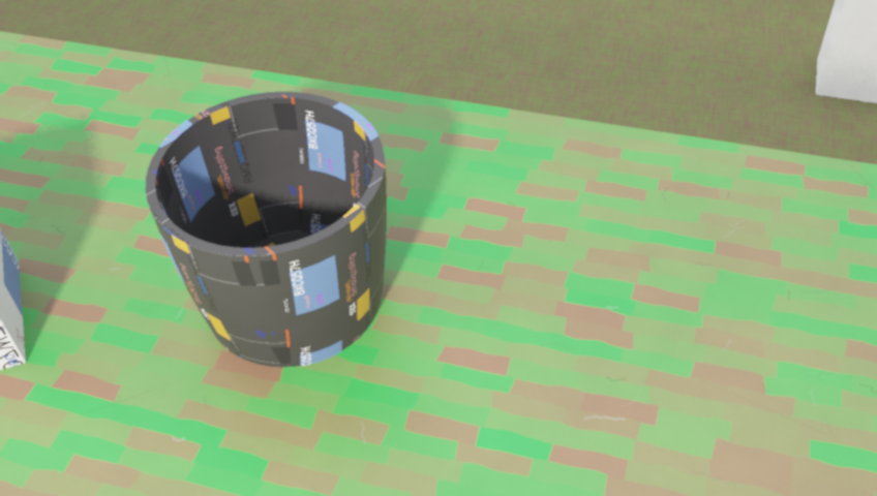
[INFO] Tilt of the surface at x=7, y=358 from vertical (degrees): 0
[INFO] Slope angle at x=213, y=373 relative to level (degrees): 0
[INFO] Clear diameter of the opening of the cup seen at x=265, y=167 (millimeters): 78
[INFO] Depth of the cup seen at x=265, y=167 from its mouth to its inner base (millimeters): 69
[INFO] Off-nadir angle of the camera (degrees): 42
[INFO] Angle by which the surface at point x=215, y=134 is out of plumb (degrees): 2
